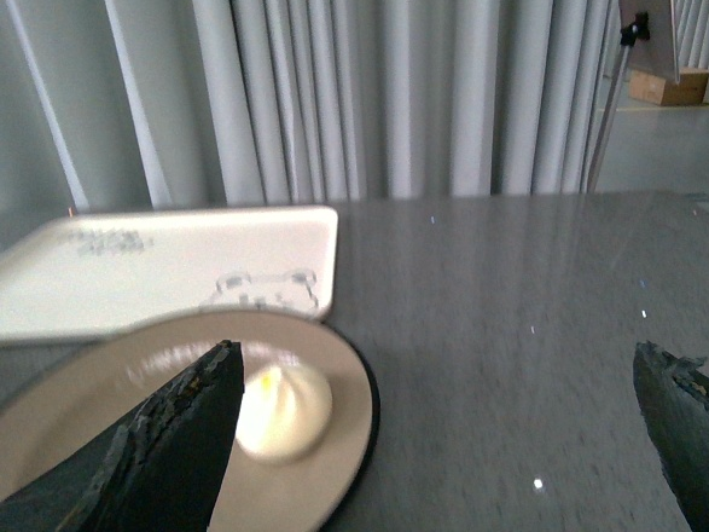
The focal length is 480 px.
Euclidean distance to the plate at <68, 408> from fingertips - 319 mm
